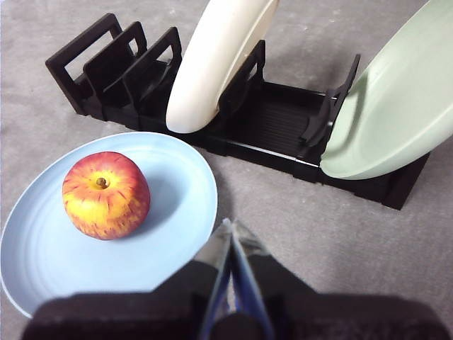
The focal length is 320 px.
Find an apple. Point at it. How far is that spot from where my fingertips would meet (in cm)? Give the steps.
Where the fingertips would meet: at (231, 230), depth ≈ 13.4 cm
Apple: at (106, 190), depth ≈ 26.4 cm
Ahead = object depth - fingertip depth = 26.4 - 13.4 = 13.0 cm
Right of the fingertips ≈ -10.4 cm
Down from the fingertips ≈ -0.8 cm
Total distance = √(ahead² + right² + down²) = √(13.0² + (-10.4)² + (-0.8)²) = 16.7 cm
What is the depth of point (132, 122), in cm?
38.3
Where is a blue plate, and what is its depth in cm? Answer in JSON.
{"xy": [51, 261], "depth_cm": 28.7}
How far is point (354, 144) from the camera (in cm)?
31.2
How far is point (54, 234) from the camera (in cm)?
30.5
